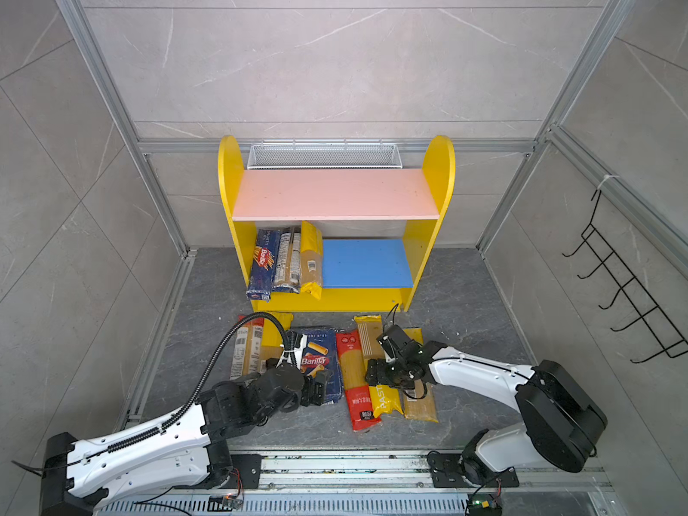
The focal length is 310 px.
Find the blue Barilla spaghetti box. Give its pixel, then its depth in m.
(262, 274), 0.914 m
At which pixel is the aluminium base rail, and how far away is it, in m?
(347, 482), 0.741 m
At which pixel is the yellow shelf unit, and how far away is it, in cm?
(389, 216), 73.2 cm
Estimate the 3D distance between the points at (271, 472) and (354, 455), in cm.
20.9
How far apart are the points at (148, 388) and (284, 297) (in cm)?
46.5
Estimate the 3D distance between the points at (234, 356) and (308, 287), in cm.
29.7
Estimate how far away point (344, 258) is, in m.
1.00
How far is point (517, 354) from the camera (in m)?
0.95
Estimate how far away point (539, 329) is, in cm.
97.2
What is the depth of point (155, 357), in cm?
96.6
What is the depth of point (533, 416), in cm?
44.4
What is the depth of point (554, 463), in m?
0.46
